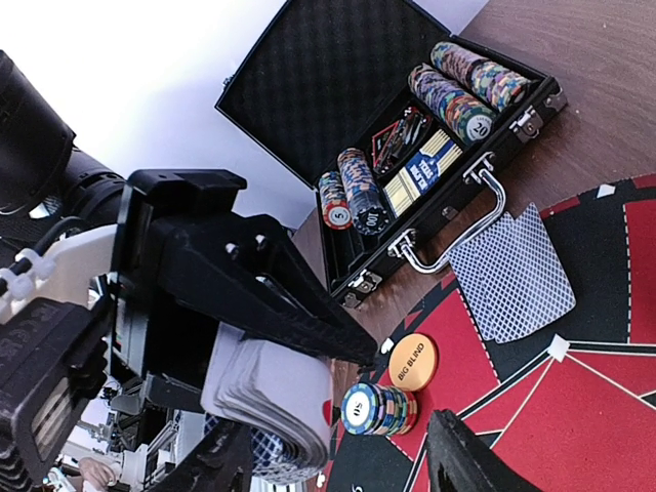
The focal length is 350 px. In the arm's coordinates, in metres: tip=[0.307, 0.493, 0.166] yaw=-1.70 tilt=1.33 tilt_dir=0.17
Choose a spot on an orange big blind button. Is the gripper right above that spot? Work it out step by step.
Orange big blind button: pixel (413, 361)
Going straight down, the gripper lands at: (338, 430)
Error right in the picture ≈ -0.076 m, after correcting for the viewing angle (in raw pixels, the point is right of the landing spot)
Error up in the picture ≈ 0.092 m
Picture right, in the arm's axes = (cos(yaw), sin(yaw)) = (cos(-1.70), sin(-1.70)) = (-0.129, -0.992)
Picture up, in the arm's axes = (-sin(yaw), cos(yaw)) = (0.992, -0.129)
Move = error right * picture right + error up * picture up = -0.076 * (-0.129, -0.992) + 0.092 * (0.992, -0.129) = (0.101, 0.064) m
Goal = tip + move = (0.307, 0.493) + (0.101, 0.064) = (0.408, 0.557) m
Length of the move = sqrt(0.101^2 + 0.064^2) = 0.120 m
Lined up (within 0.02 m)? 0.120 >= 0.02, so no
